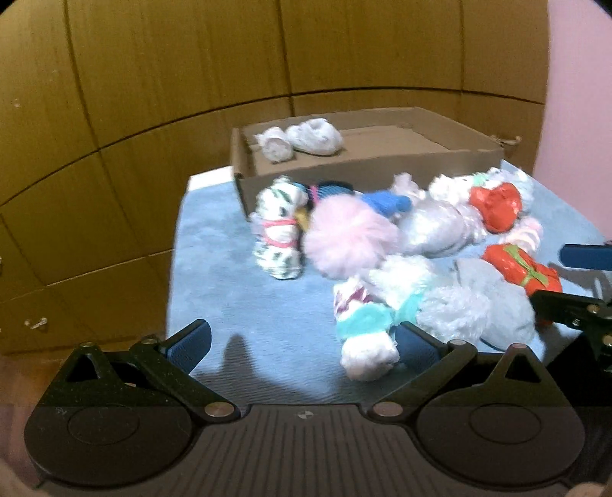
The pink fluffy ball measures 5.6 centimeters across.
Of the pink fluffy ball and the cardboard box, nearest the camera position is the pink fluffy ball.
